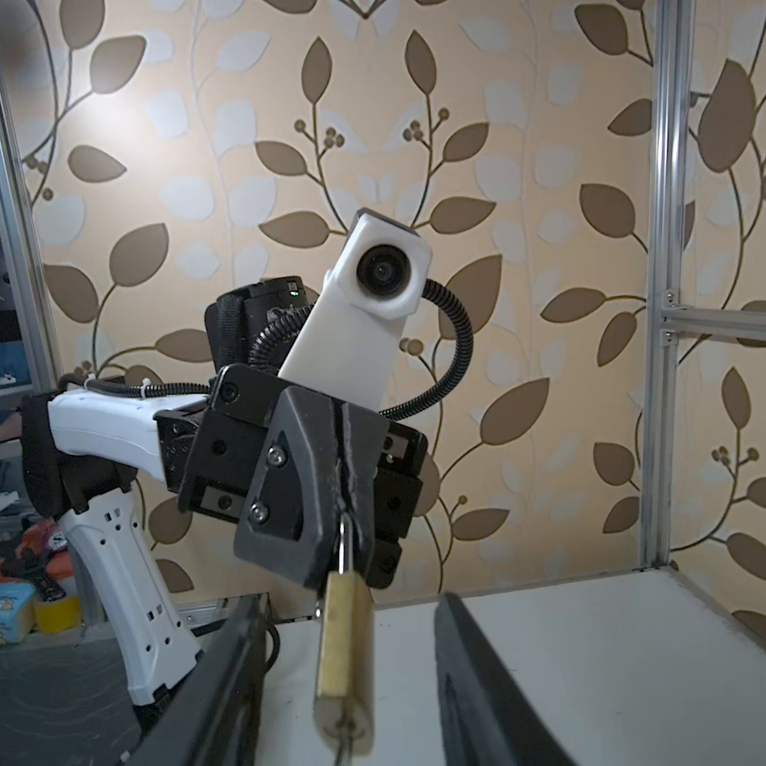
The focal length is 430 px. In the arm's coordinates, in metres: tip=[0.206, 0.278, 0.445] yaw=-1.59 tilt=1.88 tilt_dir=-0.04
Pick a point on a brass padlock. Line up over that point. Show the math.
Brass padlock: at (346, 653)
Going straight down, the gripper lands at: (346, 616)
Offset right in the image ~ 0.000 m
Offset up in the image ~ -0.010 m
Image right, in the arm's axes = (cos(yaw), sin(yaw)) = (cos(-1.59), sin(-1.59)) = (-0.019, -1.000)
Image up, in the arm's axes = (-sin(yaw), cos(yaw)) = (1.000, -0.019)
Move = offset right * image right + offset up * image up = 0.000 * (-0.019, -1.000) + (-0.010) * (1.000, -0.019) = (-0.010, 0.000) m
Target = tip + move = (0.206, 0.278) + (-0.010, 0.000) = (0.196, 0.278) m
Distance to move = sqrt((-0.010)**2 + 0.000**2) = 0.010 m
Already lined up (within 0.02 m)? 0.010 < 0.02, so yes
